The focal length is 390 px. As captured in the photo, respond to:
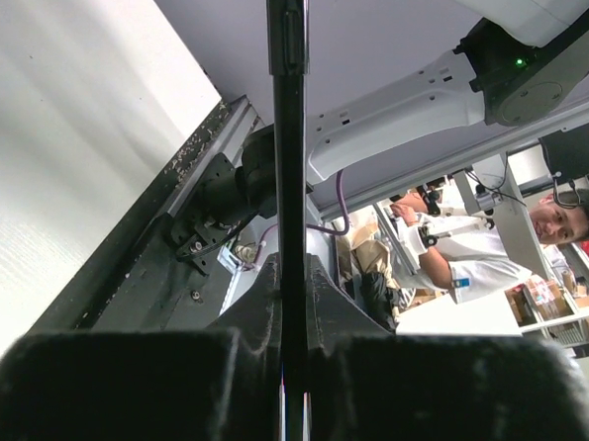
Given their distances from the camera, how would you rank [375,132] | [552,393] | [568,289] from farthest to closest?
[568,289], [375,132], [552,393]

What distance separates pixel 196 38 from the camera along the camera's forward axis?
0.683 meters

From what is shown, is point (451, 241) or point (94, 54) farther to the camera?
point (451, 241)

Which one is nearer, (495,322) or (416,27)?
(416,27)

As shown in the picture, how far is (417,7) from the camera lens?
1.986ft

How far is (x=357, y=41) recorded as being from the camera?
25.55 inches

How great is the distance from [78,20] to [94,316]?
32.9 centimetres

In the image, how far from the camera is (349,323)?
0.083 meters

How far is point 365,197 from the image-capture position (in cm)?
80.0

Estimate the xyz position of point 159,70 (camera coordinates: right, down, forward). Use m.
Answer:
(-0.184, -0.206, 0.530)

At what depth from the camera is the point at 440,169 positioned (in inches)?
28.69

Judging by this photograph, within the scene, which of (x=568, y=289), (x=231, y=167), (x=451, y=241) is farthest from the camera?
(x=568, y=289)

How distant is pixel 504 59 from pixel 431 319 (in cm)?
342.7

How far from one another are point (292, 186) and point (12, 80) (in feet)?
1.163

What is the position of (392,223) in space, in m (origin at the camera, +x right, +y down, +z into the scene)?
(0.355, 0.013, 1.395)

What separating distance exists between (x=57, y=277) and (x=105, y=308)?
0.147 ft

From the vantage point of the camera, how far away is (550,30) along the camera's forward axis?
314 mm

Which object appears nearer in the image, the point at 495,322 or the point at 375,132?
the point at 375,132

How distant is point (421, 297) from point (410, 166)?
3.347 m

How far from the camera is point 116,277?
1.147 feet

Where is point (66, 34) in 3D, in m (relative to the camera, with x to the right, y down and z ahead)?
(-0.239, -0.196, 0.405)

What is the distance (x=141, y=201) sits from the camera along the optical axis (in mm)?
412

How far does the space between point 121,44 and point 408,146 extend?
0.505 m
